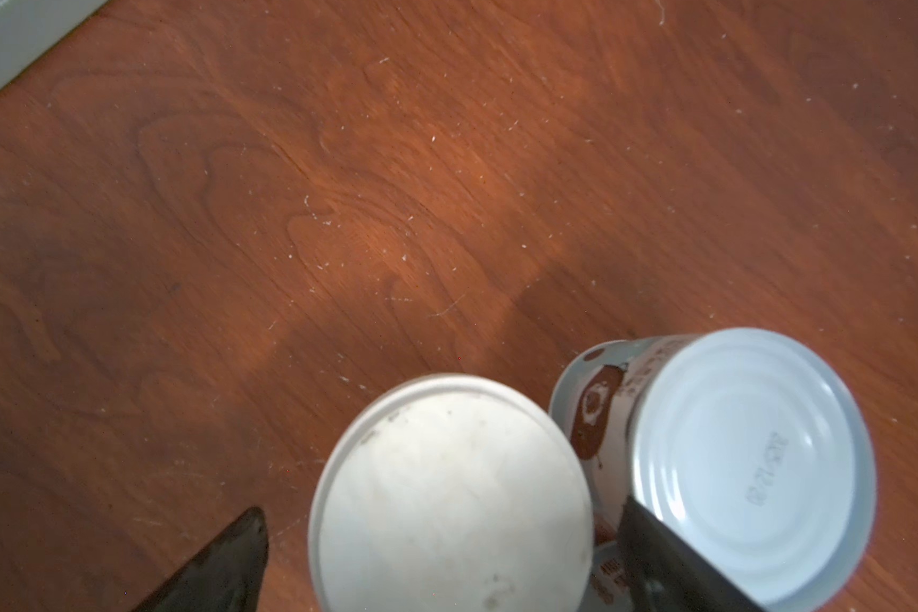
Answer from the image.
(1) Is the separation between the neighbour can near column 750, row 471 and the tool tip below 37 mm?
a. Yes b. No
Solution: b. No
